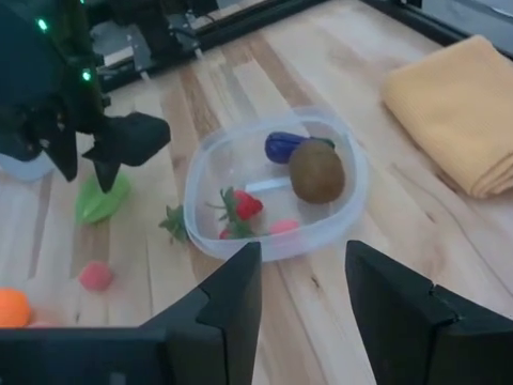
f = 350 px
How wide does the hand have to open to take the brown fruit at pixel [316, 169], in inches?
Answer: about 1.9 in
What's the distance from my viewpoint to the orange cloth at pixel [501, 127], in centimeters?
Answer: about 31.6 cm
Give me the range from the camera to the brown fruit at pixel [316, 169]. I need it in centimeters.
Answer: about 31.2 cm
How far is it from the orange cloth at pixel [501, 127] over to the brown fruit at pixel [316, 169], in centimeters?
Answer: about 17.5 cm
